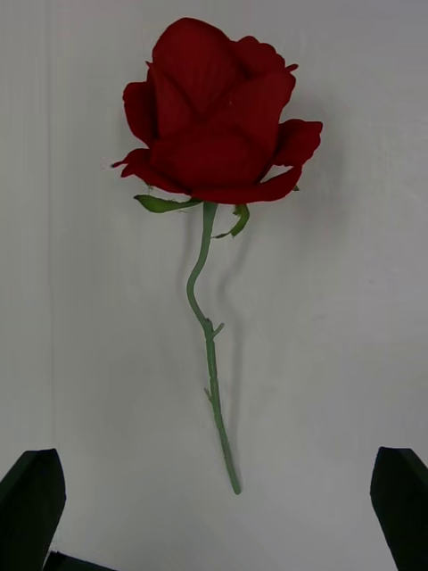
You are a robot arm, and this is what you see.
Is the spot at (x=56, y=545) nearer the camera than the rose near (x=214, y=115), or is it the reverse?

the rose near (x=214, y=115)

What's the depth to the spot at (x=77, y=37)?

19.5 cm

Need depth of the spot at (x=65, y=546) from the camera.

35.3 cm

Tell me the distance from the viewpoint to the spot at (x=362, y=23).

17.0 cm

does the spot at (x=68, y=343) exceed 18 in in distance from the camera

no

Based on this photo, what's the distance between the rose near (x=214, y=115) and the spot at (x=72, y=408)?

25.3 cm

